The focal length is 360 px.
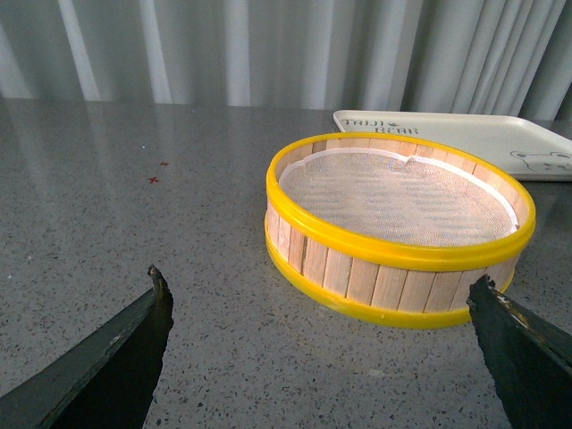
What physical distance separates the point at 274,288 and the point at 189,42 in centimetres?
57.4

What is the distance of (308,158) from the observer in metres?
0.372

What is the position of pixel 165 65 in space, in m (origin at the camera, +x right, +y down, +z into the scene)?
(-0.223, -0.287, 0.660)

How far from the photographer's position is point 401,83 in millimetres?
700

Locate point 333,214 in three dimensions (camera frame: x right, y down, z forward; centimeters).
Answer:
(4.3, -0.5, 31.6)

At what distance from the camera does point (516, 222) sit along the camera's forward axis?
0.281m

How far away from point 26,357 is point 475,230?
0.341 meters

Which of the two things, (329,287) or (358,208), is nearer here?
(329,287)

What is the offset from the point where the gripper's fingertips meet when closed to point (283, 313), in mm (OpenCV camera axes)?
(-10, 44, 148)

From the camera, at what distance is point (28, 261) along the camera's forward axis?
0.941 feet

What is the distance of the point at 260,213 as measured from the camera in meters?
0.366

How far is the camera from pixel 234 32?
643 millimetres

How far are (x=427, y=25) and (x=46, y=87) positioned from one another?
0.745 meters

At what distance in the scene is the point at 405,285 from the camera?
226 millimetres

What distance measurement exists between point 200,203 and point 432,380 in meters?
0.269

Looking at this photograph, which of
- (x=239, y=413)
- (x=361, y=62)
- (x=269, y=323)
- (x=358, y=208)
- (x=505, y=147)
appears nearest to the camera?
(x=239, y=413)

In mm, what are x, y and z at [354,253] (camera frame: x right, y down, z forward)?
(43, 21, 224)

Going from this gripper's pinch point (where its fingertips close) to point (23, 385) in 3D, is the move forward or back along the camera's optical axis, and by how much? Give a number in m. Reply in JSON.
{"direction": "back", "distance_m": 0.039}

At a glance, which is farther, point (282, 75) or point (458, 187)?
point (282, 75)

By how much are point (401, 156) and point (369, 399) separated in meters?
0.271

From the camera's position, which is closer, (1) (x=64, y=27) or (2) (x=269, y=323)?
(2) (x=269, y=323)

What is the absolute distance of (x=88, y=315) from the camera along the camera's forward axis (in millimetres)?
240

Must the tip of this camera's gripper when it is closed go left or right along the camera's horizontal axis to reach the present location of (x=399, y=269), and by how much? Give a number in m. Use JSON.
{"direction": "right", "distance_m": 0.061}

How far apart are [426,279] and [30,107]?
2.502 feet

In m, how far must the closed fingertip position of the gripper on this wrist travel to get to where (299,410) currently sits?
0.121

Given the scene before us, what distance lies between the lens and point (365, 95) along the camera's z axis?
72.4cm

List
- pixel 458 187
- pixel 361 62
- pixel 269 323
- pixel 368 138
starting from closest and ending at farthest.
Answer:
pixel 269 323
pixel 458 187
pixel 368 138
pixel 361 62
